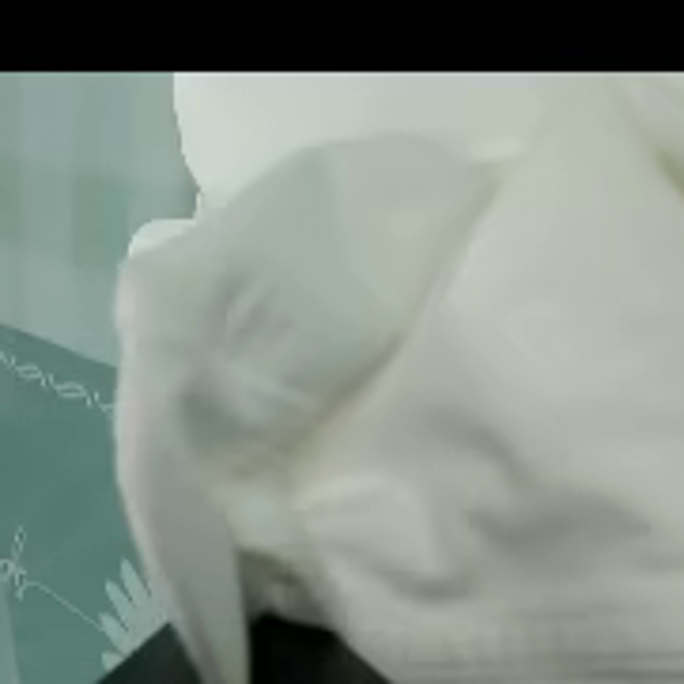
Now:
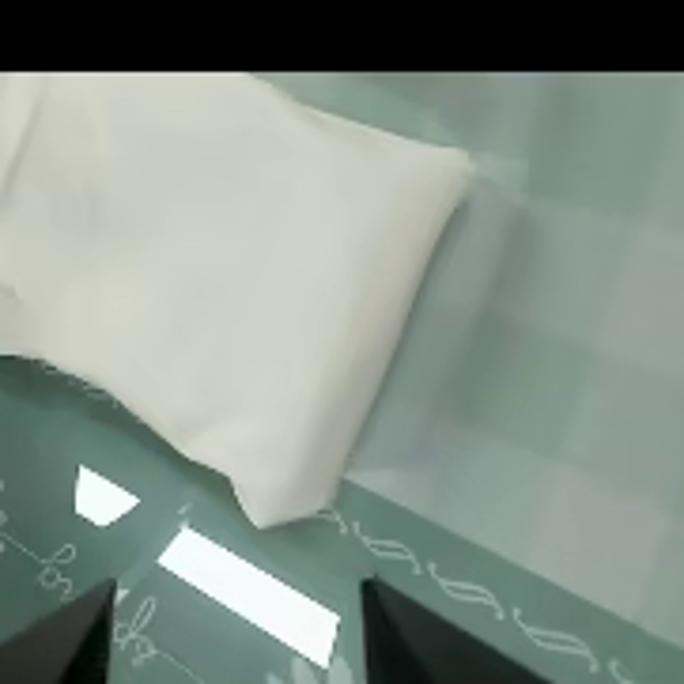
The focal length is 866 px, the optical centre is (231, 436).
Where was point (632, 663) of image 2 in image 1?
out of view
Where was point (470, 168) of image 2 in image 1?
out of view
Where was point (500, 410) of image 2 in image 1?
out of view
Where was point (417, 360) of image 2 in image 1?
out of view
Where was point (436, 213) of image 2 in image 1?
out of view
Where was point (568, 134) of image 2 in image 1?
out of view
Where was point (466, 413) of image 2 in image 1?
out of view
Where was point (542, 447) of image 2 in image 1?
out of view
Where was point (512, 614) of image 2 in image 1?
out of view
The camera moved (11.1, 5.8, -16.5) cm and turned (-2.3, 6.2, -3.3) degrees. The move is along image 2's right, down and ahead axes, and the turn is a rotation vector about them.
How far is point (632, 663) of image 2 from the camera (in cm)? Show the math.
Same point in image 1: out of view, so can't triangulate
Depth by eye ≈ 28.0 cm
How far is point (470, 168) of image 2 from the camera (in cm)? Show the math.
Same point in image 1: out of view, so can't triangulate
Depth by eye ≈ 28.5 cm
